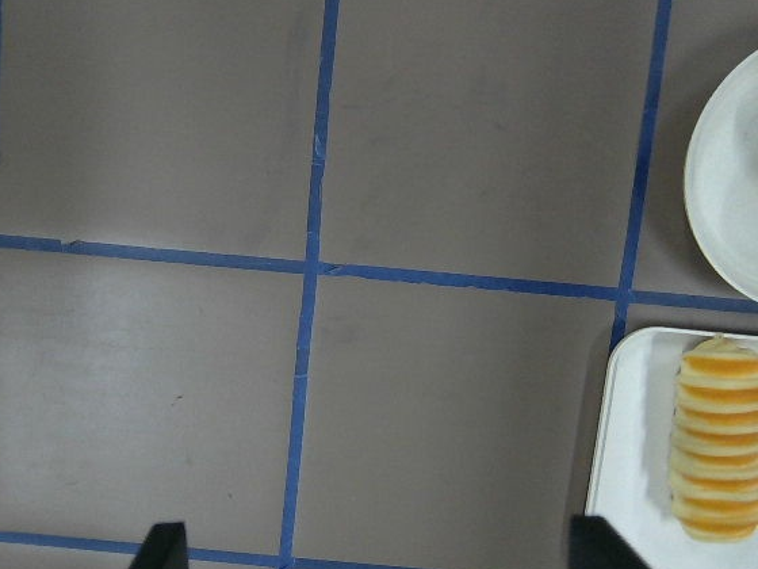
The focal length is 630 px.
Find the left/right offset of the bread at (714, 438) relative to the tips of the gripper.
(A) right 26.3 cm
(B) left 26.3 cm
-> A
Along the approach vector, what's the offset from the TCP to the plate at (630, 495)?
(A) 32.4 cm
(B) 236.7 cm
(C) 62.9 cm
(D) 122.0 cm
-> A
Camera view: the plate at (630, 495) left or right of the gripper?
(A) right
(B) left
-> A
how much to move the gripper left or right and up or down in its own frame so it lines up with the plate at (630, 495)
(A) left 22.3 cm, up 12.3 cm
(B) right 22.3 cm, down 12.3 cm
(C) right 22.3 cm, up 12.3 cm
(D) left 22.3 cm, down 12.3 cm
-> B
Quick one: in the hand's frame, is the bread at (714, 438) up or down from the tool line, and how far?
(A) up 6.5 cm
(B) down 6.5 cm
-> B
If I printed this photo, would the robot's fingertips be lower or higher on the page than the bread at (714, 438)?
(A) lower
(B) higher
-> A
